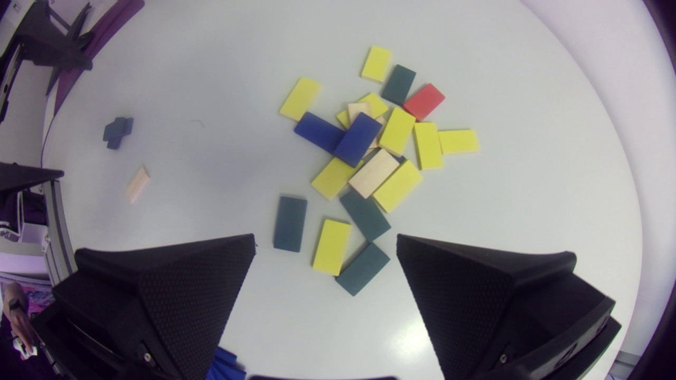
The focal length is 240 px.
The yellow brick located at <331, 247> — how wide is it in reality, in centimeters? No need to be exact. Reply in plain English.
From the image, the width of the yellow brick located at <331, 247> is estimated at 2cm.
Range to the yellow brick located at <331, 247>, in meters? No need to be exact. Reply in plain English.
Seen from the camera, the yellow brick located at <331, 247> lies at a depth of 0.18m.
